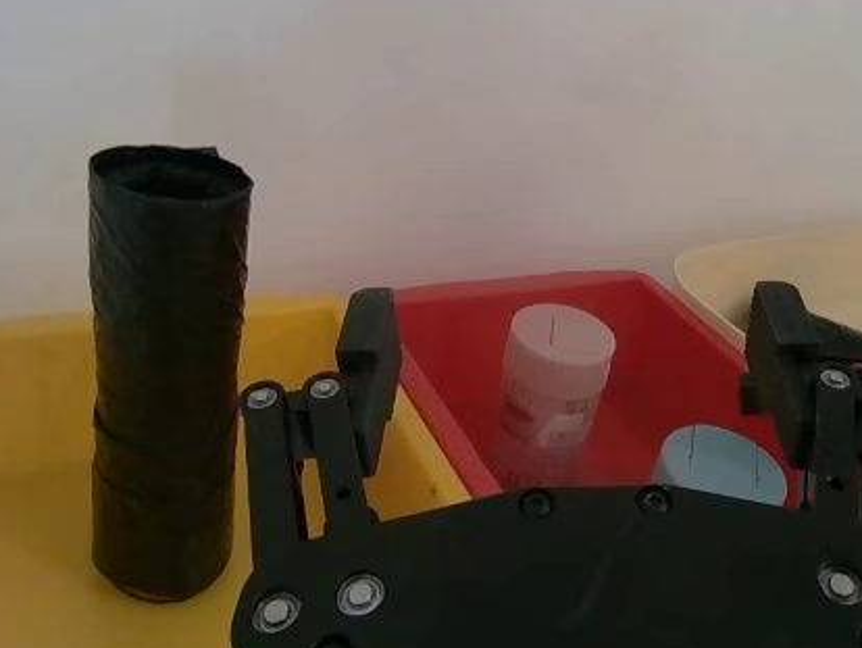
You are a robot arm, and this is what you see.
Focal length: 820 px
Prompt: Let me know the length of the bag at (167, 369). Measure in inches. Number only.
Response: 6.6

Prompt: Find the distance between the bag at (167, 369) and the camera. Measure in inches. Number only.
Response: 10.2

